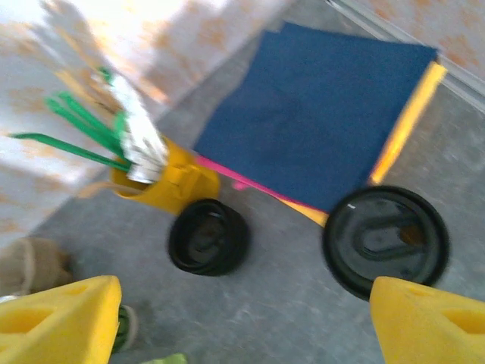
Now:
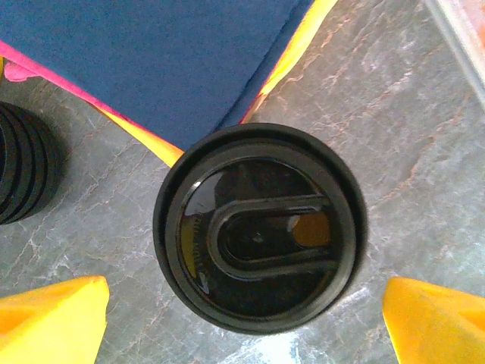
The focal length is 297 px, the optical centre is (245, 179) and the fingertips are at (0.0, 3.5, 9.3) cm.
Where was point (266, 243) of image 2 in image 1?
[385, 242]
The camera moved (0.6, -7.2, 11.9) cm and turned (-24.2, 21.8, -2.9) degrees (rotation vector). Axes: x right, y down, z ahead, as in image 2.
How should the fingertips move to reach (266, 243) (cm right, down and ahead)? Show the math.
In image 1: (385, 242)
Lens distortion: small
Corrected for the turn = (385, 242) rotated by (24.2, -21.8, 2.9) degrees = (261, 117)
Parallax in y = 117 - 243 = -126 px
Pixels from centre = 117 - 179 = -62 px
Depth = (focal length * move down - pixels from centre * move ahead) / parallax = (297 * (-7.2) - (-62) * 11.9) / (-126) = (-2138.4 - (-737.8)) / (-126) = -1400.6 / (-126) = 11.1 cm
Right of the camera = (x - centre x) * depth / focal length = (266 - 245) * 11.1 / 297 = 0.8 cm
Down from the camera = (y - centre y) * depth / focal length = (243 - 179) * 11.1 / 297 = 2.4 cm
From the fingertips = (right, down, depth) - fingertips = (0.8, 2.4, 11.1) - (0.0, 3.5, 9.3) = (0.8, -1.1, 1.8) cm
Between the fingers? no
